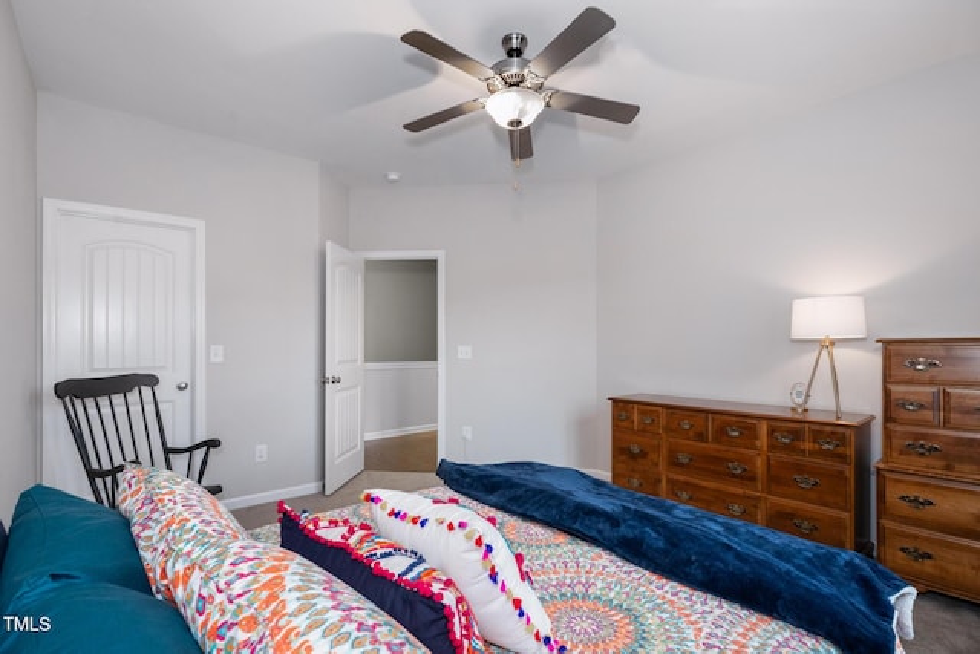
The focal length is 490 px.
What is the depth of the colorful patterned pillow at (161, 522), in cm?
99.4
